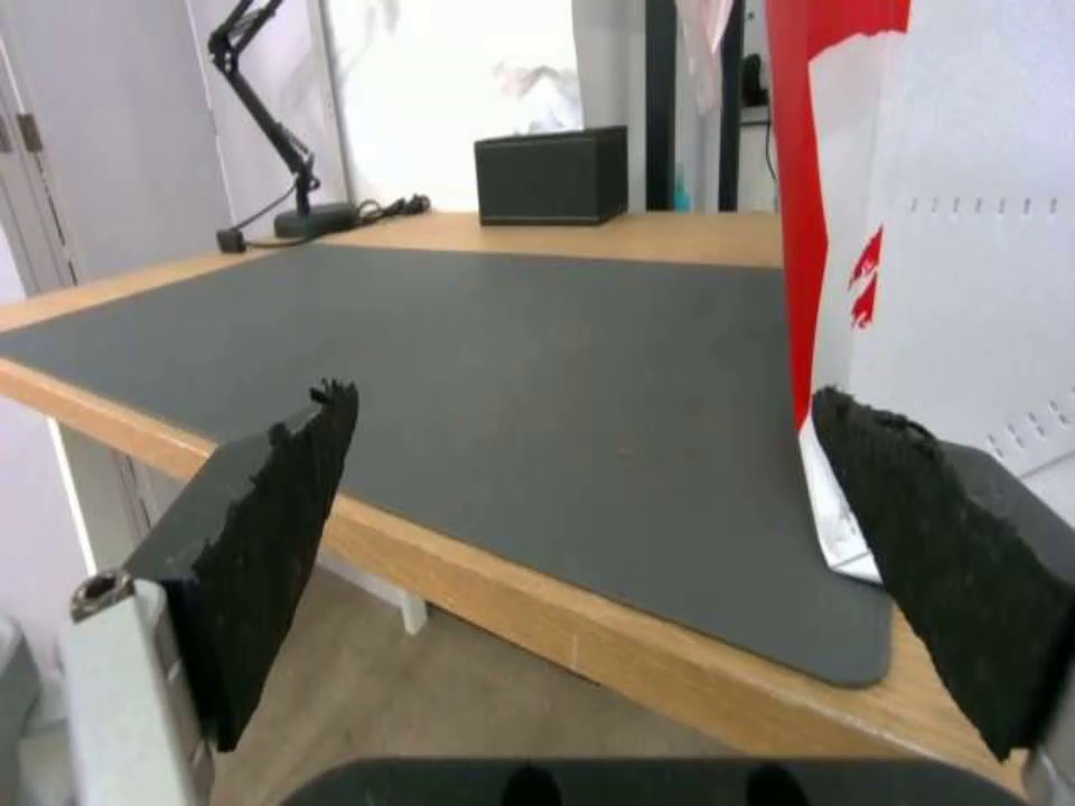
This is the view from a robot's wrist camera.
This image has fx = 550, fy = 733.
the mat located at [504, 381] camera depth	39.5 cm
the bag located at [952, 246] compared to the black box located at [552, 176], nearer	the bag
